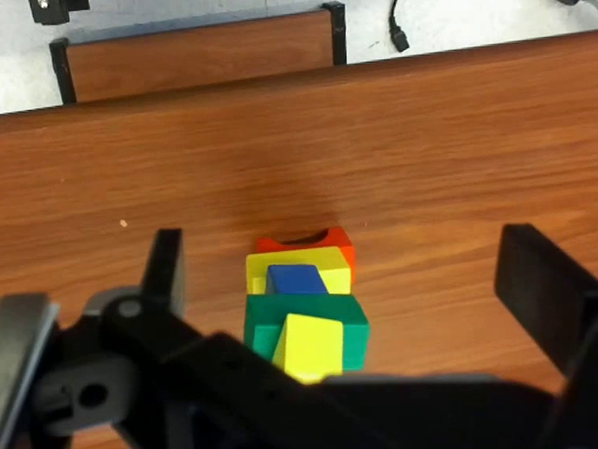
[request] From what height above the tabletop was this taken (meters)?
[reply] 0.345 m
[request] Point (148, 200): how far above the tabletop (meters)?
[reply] 0.000 m
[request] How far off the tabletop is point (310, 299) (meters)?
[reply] 0.095 m
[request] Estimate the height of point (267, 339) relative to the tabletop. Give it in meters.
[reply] 0.113 m
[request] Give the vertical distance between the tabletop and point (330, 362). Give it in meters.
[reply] 0.127 m
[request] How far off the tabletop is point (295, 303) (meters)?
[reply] 0.097 m
